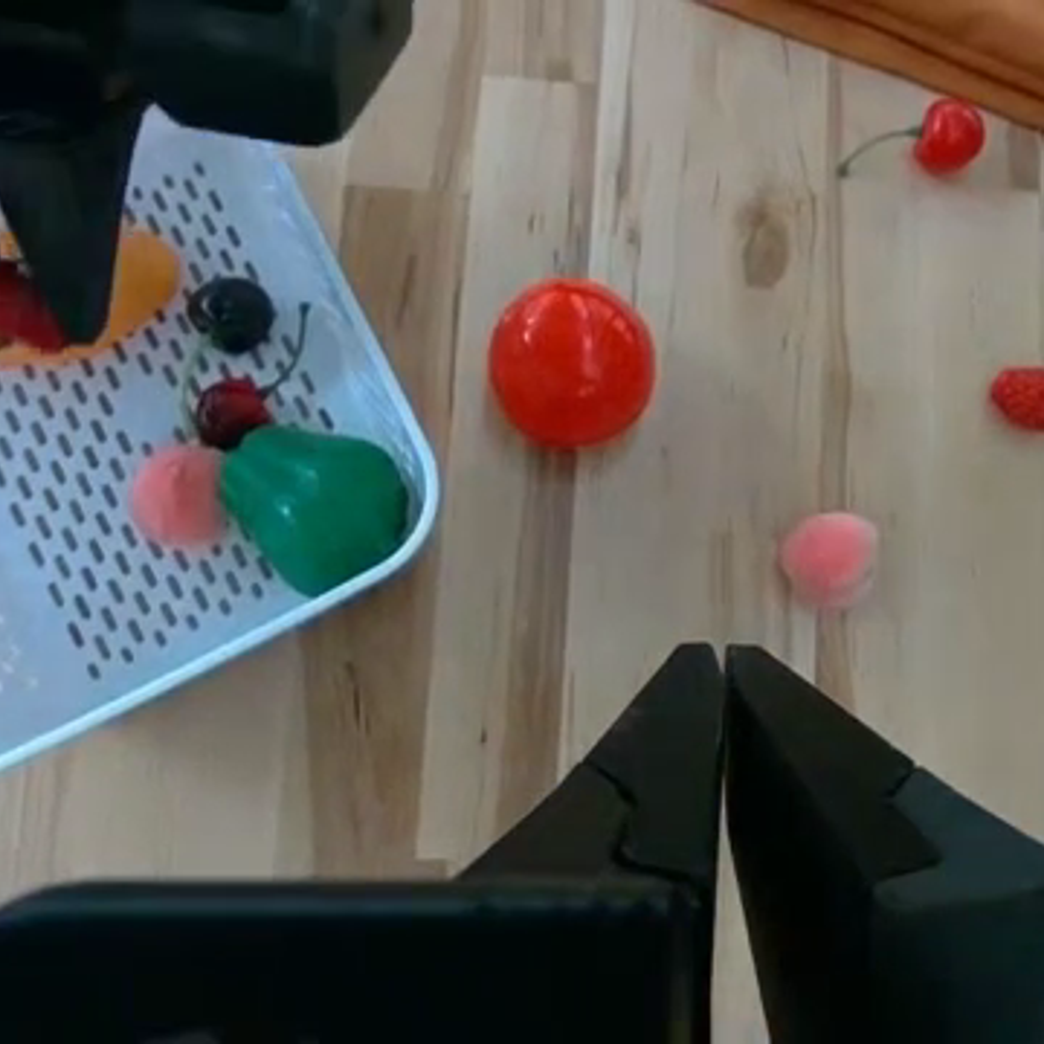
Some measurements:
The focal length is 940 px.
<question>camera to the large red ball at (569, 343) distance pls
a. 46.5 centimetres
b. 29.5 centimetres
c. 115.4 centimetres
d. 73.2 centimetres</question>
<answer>b.</answer>
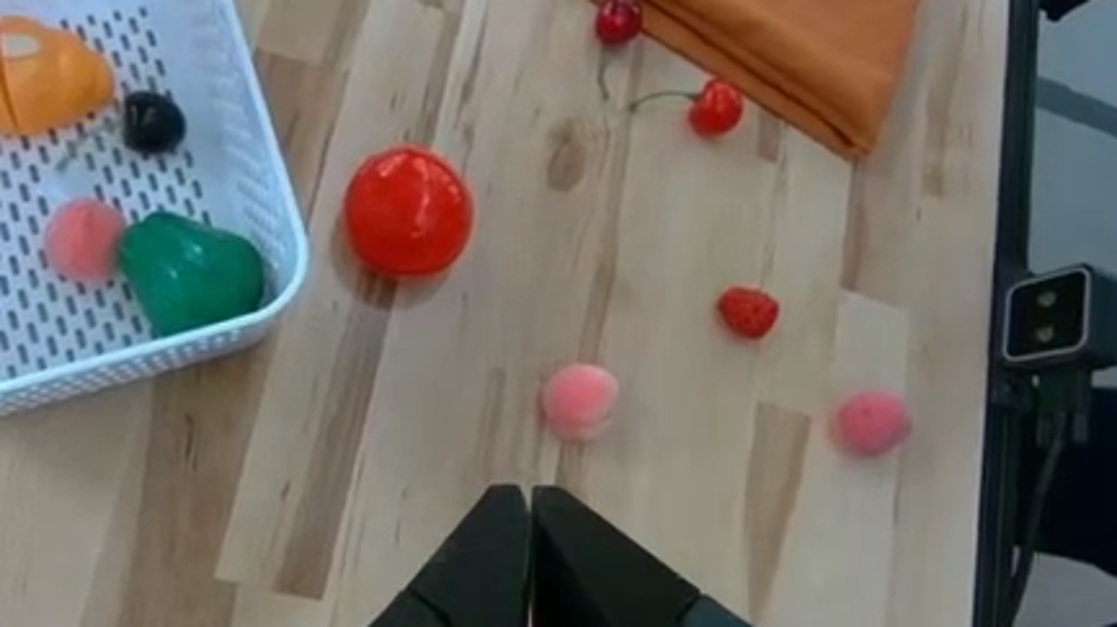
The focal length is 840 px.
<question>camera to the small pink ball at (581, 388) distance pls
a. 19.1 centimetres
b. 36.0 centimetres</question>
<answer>b.</answer>
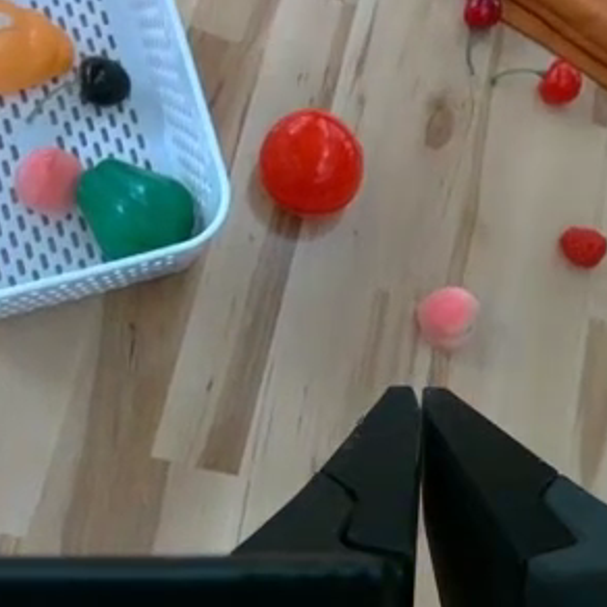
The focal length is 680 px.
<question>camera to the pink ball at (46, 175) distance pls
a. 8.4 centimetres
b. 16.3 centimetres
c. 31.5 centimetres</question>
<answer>c.</answer>
